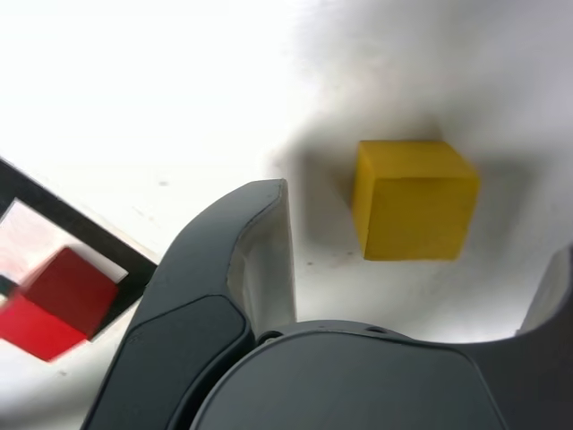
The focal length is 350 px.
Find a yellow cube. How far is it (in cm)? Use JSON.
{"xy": [411, 202], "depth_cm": 13.5}
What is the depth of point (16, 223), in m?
0.19
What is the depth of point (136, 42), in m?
0.14
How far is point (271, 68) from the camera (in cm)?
14.7
